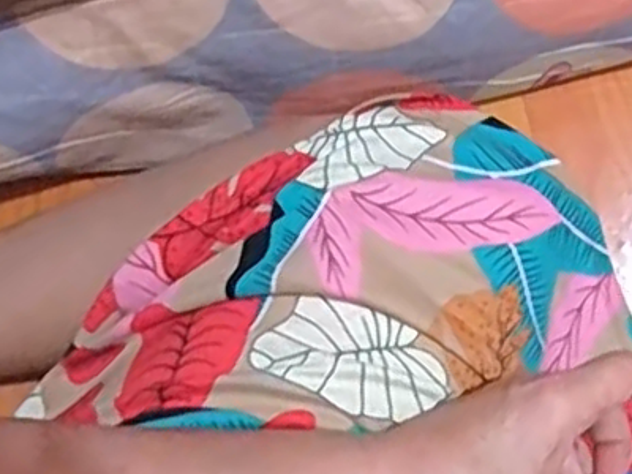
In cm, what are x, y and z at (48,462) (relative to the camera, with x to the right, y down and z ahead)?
(-9.3, 7.8, 33.3)

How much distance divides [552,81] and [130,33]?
0.244 meters

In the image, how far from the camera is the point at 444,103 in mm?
442

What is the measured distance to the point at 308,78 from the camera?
0.483 metres

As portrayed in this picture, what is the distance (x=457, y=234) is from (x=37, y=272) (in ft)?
0.741

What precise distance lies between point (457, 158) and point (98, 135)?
0.211 metres

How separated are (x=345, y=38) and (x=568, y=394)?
0.723 feet

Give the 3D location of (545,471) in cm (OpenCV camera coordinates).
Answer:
(9.2, 9.3, 35.0)

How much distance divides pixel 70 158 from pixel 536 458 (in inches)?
12.43

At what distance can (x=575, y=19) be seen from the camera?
0.462m

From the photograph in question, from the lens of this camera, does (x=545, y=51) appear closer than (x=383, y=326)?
No

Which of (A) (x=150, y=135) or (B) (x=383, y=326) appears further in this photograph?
(A) (x=150, y=135)

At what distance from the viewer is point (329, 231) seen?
396 millimetres

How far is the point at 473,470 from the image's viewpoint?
13.27 inches

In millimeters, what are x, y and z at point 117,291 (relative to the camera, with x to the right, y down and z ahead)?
(-94, 25, 442)

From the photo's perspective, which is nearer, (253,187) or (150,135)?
(253,187)

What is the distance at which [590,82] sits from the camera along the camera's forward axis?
53.0cm

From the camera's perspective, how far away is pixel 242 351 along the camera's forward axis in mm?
393

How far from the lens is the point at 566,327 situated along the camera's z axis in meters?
0.445

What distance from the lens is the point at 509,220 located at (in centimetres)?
41.3

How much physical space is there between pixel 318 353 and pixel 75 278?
16.2 cm
